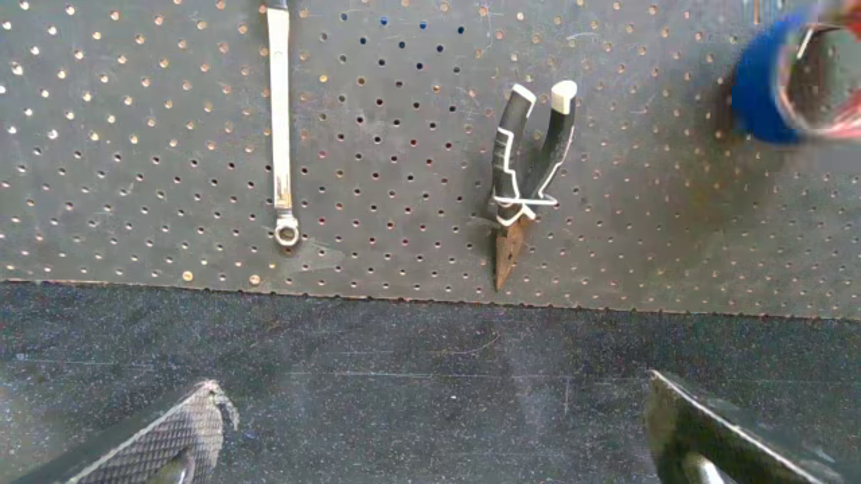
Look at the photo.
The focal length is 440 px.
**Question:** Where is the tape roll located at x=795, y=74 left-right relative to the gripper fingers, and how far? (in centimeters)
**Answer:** right 25.4 centimeters

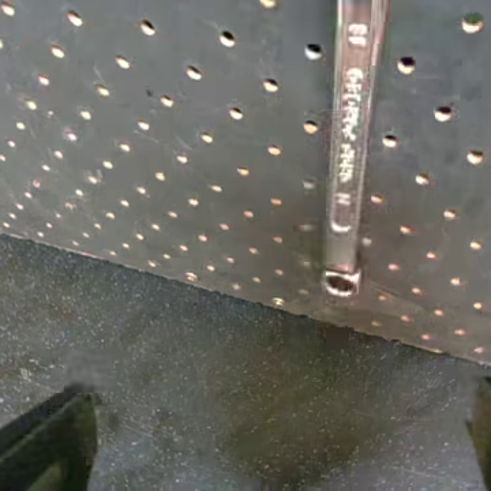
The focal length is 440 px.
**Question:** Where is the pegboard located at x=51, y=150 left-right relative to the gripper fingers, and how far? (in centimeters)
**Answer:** left 11.1 centimeters

